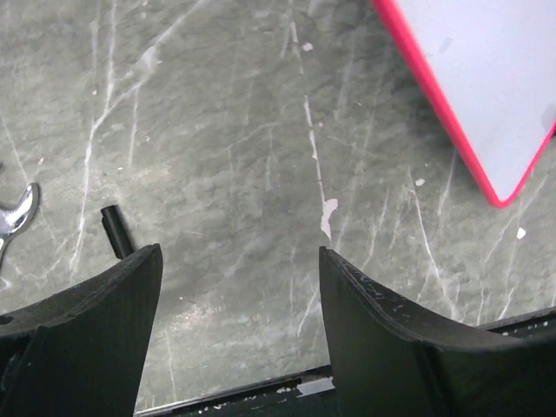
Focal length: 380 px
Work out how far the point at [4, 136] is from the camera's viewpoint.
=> 255 millimeters, roughly.
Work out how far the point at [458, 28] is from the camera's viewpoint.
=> 187 millimeters, roughly.
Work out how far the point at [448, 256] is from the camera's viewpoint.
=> 327 millimeters, roughly.
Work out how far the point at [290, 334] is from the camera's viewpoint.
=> 303 millimeters, roughly.
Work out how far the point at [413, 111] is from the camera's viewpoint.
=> 314 millimeters, roughly.
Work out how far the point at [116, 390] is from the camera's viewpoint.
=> 99 millimeters, roughly.
